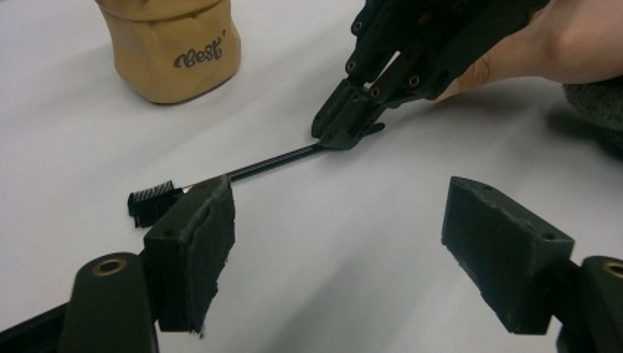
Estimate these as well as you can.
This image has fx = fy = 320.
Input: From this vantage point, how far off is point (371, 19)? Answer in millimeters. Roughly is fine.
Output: 176 mm.
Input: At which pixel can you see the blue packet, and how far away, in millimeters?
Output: Blue packet not found.
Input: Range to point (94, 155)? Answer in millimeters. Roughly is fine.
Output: 197 mm.
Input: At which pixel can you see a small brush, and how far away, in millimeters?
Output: (243, 175), 194 mm
